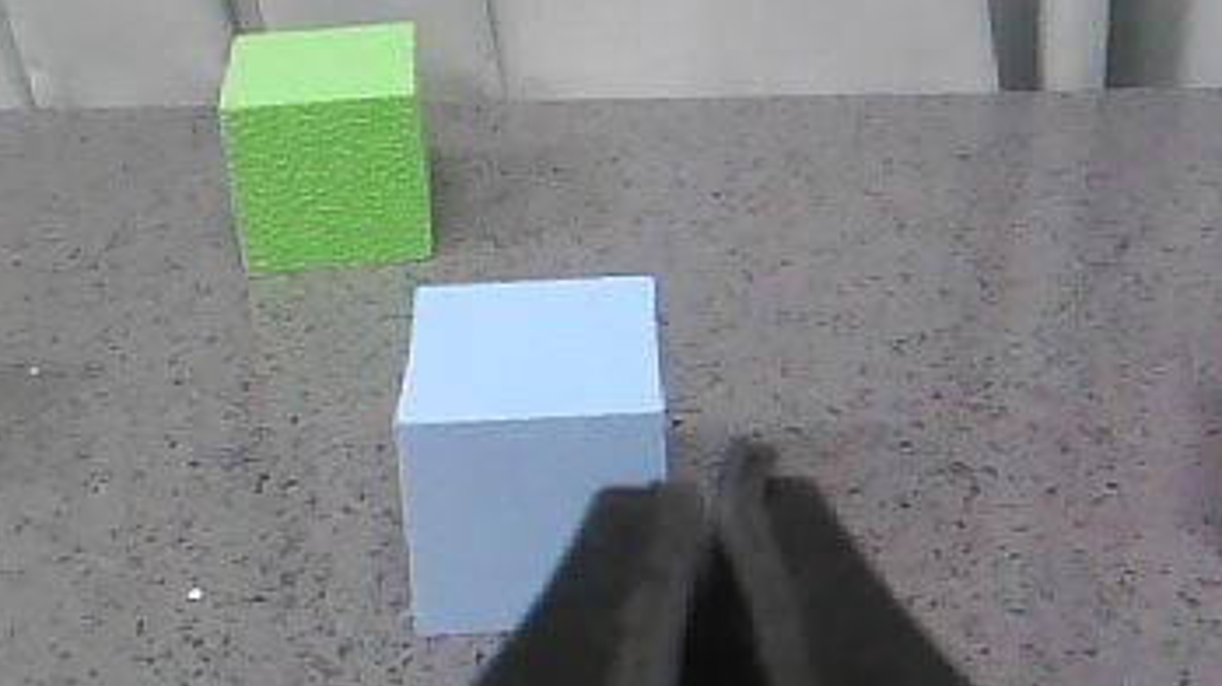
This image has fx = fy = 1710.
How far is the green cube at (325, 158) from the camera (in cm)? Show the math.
Actual span ~ 7.9 cm
Edge pixels: (314, 31), (335, 265)
Span in pixels = sqrt((335 - 314)**2 + (265 - 31)**2) = 235 px
Depth = focal length * actual span / span in pixels = 1710 * 7.9 / 235 = 57.5 cm
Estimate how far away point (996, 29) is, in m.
0.681
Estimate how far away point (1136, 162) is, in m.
0.618
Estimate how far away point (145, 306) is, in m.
0.546
